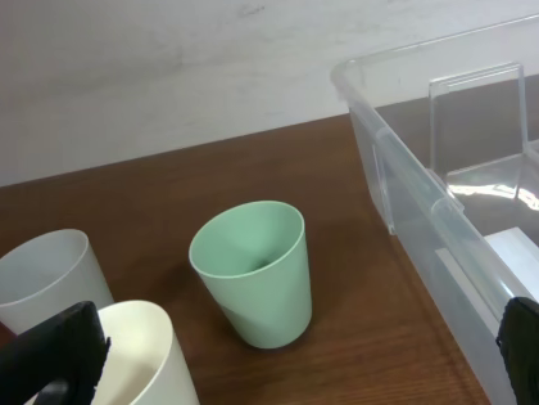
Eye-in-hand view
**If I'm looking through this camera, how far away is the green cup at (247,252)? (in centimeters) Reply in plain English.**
The estimated depth of the green cup at (247,252) from the camera is 31.9 cm.

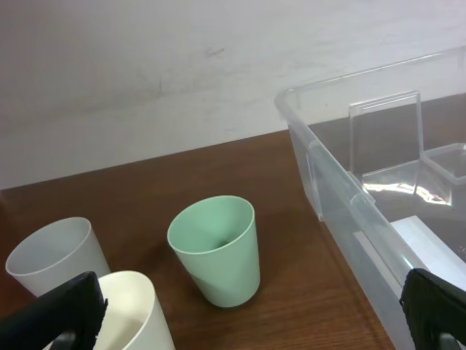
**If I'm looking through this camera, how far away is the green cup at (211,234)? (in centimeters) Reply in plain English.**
The estimated depth of the green cup at (211,234) from the camera is 31.9 cm.

